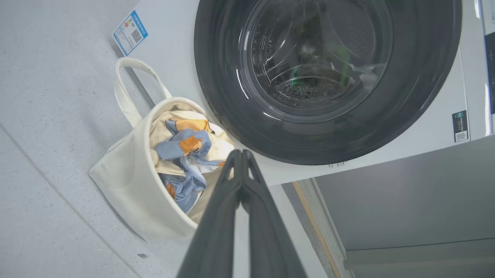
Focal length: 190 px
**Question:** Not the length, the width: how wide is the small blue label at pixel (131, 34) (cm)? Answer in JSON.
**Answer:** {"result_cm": 7.5}

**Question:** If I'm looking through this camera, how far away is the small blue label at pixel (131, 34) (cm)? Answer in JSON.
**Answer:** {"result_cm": 50.8}

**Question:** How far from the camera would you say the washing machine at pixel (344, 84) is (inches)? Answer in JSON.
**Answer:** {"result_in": 16.2}

